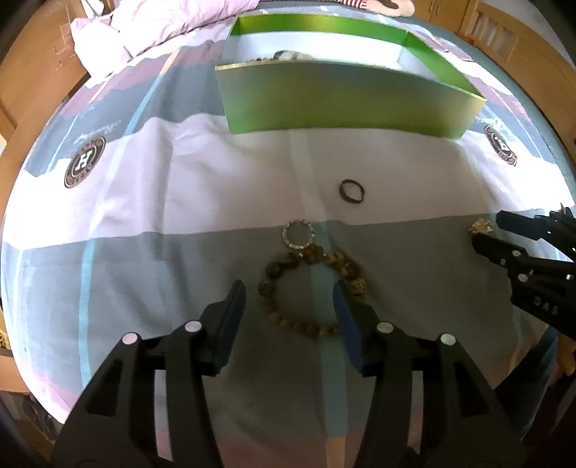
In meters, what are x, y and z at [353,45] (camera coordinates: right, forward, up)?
(0.104, 0.252, 0.291)

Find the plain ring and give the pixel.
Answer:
[351, 189]

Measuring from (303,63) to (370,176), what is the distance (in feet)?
0.343

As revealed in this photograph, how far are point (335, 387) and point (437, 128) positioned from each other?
26.3 cm

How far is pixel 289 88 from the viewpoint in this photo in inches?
5.86

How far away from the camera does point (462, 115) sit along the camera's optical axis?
0.533 feet

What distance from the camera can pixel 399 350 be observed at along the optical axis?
0.192 ft

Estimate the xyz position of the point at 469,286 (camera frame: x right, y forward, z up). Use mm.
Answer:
(152, 134, -48)

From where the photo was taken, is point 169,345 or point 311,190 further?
point 311,190

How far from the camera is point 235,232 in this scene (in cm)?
15.0

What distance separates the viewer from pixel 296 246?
5.77 inches

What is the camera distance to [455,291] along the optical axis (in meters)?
0.134

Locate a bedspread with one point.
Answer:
[202, 202]

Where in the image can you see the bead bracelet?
(312,290)

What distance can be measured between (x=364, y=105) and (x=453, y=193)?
0.118 meters

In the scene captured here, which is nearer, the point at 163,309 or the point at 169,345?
the point at 169,345

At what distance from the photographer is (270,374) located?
0.374 ft

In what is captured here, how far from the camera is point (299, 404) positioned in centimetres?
10.6

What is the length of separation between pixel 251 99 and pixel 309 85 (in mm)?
47

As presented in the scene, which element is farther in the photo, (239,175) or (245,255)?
(239,175)
